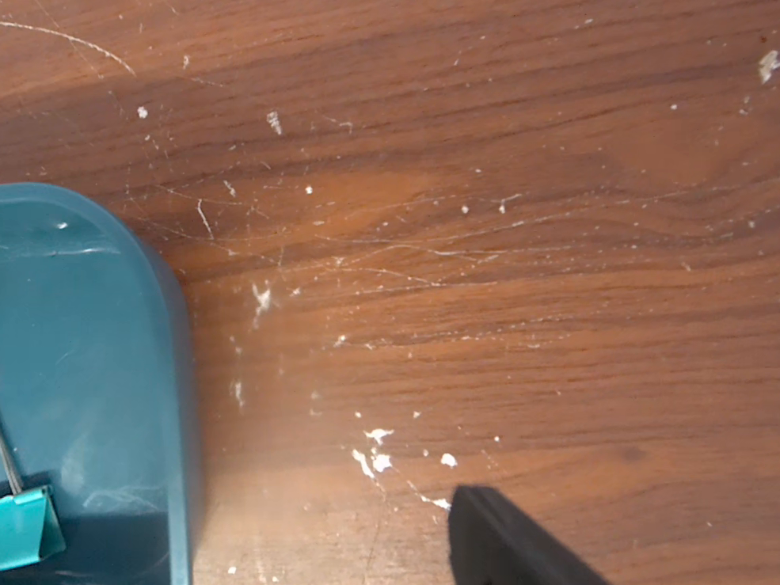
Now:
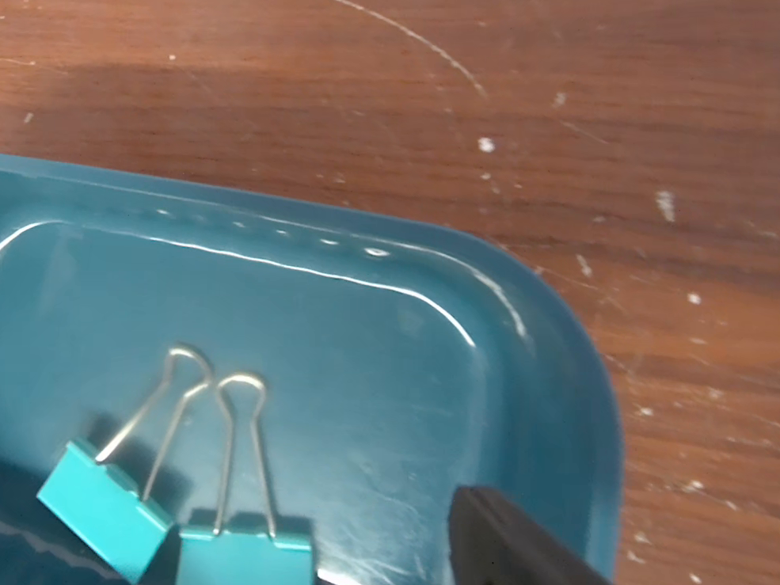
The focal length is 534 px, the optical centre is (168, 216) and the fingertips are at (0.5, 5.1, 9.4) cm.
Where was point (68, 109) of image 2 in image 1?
out of view
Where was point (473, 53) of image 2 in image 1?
[118, 41]
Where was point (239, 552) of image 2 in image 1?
out of view
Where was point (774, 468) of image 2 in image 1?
[390, 306]
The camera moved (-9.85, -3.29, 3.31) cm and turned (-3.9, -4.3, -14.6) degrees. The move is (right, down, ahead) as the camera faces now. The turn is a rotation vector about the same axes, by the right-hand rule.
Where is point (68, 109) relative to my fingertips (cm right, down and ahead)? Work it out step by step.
In image 1: out of view, so can't triangulate
Estimated depth ≈ 25.1 cm
Right of the camera ≈ -4.7 cm
Down from the camera ≈ -4.7 cm
From the fingertips = (right, down, depth) - fingertips = (-4.7, -4.7, 25.1) - (0.5, 5.1, 9.4) = (-5.2, -9.8, 15.7) cm
Between the fingers? no
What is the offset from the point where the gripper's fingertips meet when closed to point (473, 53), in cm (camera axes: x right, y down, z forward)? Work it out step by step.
In image 1: (118, 41)
Lens distortion: small
Without the rotation = (118, 41) rotated by (3.9, 4.3, 14.6) degrees = (208, -2)
Shift in x = 208 - 473 = -265 px
Pixels from centre = 208 - 168 = 40 px
Depth = (focal length · move right - pixels from centre · move ahead) / shift = (534 · (-9.85) - 40 · 3.31) / (-265) = (-5259.9 - 132.4) / (-265) = -5392.3 / (-265) = 20.3 cm
Right of the camera ≈ 11.6 cm
Down from the camera ≈ -5.8 cm
From the fingertips = (right, down, depth) - fingertips = (11.6, -5.8, 20.3) - (0.5, 5.1, 9.4) = (11.1, -10.9, 10.9) cm
Between the fingers? no
